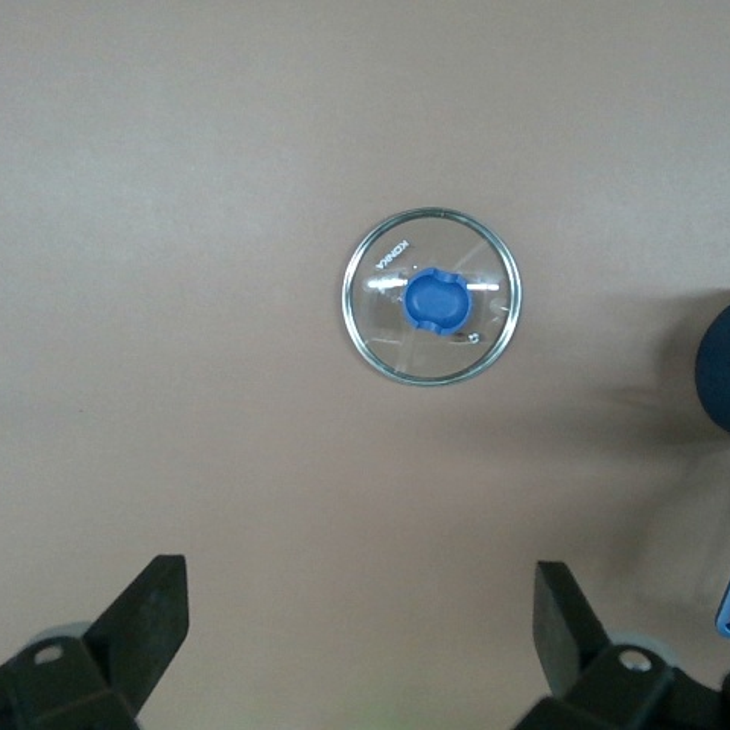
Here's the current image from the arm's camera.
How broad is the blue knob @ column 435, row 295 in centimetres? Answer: 6.1 cm
